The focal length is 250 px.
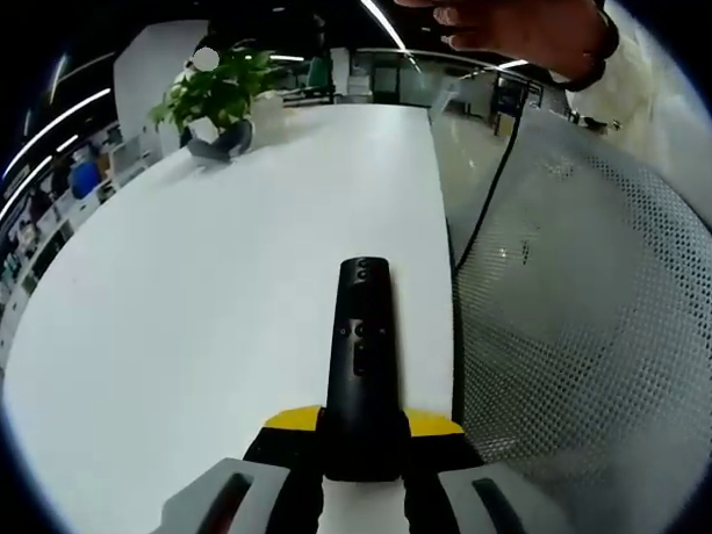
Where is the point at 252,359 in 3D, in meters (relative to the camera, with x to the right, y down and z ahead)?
(-0.069, 0.059, 0.143)

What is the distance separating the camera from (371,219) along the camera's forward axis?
25.6 centimetres

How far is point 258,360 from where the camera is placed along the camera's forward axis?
0.143 m

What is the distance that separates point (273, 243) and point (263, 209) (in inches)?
3.14

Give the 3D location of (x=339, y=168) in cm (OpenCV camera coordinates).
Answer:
(-2.7, -15.8, 37.2)

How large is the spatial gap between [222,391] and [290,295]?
89 mm

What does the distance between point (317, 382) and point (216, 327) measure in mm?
91

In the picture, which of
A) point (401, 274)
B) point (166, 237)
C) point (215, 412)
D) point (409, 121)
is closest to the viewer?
point (215, 412)

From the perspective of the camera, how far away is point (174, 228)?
0.279 metres

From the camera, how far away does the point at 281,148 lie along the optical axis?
506 mm

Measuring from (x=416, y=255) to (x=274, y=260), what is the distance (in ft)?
0.413

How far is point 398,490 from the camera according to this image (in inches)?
3.28

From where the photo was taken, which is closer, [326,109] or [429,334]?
[429,334]

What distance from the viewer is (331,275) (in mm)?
197

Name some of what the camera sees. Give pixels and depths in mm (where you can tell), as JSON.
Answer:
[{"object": "white table", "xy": [214, 289], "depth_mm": 190}, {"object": "long black remote control", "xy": [362, 359], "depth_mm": 115}, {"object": "potted plant", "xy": [220, 103], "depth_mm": 434}, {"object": "black cable", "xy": [489, 196]}]

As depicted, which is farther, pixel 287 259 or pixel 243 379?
pixel 287 259

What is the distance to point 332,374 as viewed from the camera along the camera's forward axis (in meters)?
0.116

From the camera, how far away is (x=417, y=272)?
0.196 metres
